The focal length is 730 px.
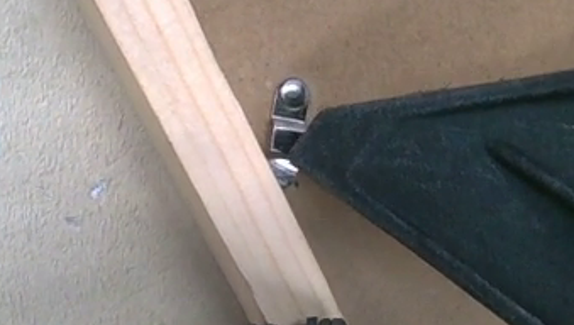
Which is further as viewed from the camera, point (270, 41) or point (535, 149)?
point (270, 41)

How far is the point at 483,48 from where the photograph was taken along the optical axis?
0.550 feet

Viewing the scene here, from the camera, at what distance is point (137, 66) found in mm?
131

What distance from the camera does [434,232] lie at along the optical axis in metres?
0.125

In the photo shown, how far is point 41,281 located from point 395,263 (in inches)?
3.02

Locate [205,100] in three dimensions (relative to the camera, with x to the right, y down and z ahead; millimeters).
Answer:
(-15, -11, 135)

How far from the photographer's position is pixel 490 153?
12.2 cm

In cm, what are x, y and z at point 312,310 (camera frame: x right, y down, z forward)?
(0.5, 3.0, 14.6)

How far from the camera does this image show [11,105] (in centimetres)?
14.0

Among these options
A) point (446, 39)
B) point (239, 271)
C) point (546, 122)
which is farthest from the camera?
point (446, 39)

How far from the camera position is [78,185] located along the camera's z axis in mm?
146

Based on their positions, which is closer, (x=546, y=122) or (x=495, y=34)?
(x=546, y=122)

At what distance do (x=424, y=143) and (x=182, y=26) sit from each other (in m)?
0.047

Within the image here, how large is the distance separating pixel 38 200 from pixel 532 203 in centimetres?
9.3

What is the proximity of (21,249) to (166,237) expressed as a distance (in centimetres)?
2.8

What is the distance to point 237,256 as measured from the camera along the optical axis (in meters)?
0.141

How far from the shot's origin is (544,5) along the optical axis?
0.173 meters

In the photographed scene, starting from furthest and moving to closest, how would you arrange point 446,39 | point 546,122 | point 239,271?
point 446,39 → point 239,271 → point 546,122

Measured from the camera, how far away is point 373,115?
0.420ft

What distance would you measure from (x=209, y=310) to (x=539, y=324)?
0.073 metres

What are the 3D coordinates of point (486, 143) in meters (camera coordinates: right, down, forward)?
(0.034, -0.003, 0.123)

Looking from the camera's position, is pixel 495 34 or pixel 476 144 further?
pixel 495 34
